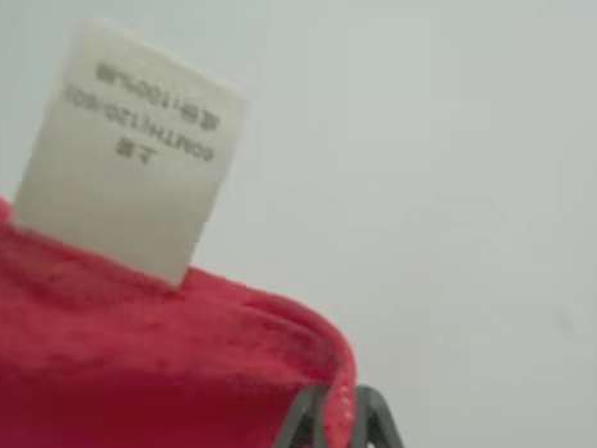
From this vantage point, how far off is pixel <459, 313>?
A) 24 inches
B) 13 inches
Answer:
A
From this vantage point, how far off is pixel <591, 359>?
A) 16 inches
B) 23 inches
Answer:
B
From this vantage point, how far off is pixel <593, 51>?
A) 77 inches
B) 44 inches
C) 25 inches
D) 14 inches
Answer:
C
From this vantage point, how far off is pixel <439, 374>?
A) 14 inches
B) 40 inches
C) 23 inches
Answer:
C
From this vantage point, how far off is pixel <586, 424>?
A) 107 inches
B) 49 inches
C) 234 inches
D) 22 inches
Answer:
D
